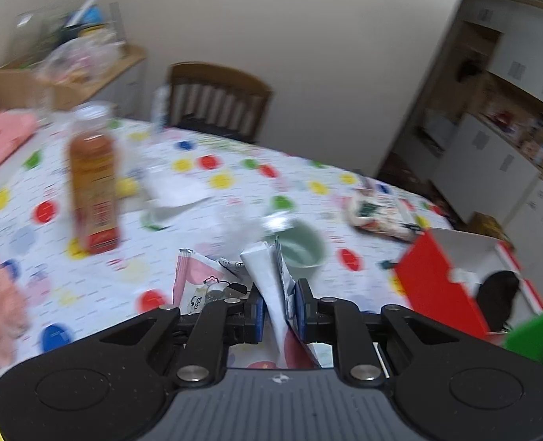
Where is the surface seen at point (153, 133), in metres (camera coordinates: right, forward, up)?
(-0.244, 0.557, 0.178)

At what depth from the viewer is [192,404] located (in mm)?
50

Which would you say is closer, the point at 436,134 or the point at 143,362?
the point at 143,362

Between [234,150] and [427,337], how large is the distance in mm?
612

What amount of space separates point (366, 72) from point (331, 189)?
87.8 cm

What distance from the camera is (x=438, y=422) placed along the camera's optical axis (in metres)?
0.040

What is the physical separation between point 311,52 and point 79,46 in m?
0.914

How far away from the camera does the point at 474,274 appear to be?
22.37 inches

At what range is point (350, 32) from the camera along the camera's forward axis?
1.058 m

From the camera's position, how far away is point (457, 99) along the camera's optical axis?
2499mm

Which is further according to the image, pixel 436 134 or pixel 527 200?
pixel 436 134

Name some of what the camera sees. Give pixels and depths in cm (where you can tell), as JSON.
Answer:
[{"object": "juice bottle", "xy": [92, 185], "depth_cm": 27.8}, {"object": "clear plastic wrapper", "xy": [176, 189]}, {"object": "soft wet-wipe pack", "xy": [269, 287], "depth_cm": 12.7}, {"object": "box", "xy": [436, 287], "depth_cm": 39.0}, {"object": "printed pouch", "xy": [377, 209], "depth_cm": 60.2}]

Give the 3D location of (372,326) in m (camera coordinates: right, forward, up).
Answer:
(0.033, 0.090, -0.036)

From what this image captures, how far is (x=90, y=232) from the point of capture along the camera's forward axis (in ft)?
1.027

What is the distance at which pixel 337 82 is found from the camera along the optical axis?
47.91 inches

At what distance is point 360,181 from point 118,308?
2.019ft

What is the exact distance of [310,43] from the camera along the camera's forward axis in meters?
1.089

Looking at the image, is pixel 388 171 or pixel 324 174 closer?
pixel 324 174
